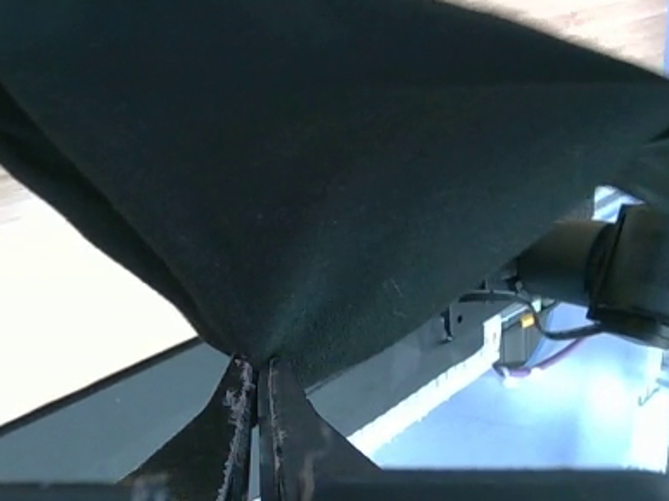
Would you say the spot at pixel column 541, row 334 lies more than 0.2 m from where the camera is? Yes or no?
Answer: Yes
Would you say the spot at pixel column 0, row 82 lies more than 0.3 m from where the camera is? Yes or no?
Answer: No
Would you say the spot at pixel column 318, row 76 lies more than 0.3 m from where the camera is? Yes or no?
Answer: No
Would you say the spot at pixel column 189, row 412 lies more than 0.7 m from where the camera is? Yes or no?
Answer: No
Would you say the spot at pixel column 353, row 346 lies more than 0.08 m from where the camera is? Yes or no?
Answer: Yes
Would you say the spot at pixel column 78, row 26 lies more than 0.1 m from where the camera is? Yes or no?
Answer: Yes
